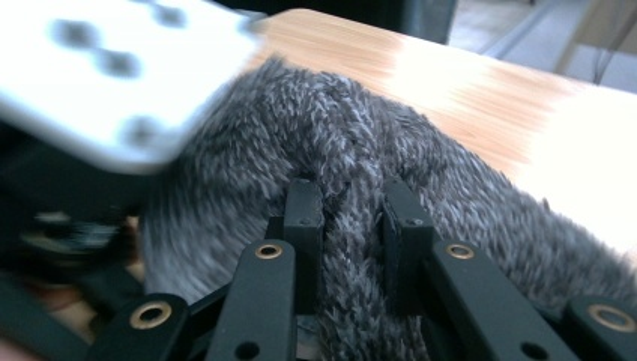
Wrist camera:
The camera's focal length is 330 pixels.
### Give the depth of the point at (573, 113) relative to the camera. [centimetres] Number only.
33.5

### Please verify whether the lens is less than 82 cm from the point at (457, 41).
Nope

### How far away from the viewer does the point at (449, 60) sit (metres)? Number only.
0.425

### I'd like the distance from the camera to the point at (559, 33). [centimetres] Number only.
173.4

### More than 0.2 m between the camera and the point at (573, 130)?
Yep

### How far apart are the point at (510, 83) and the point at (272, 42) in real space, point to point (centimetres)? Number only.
32.2

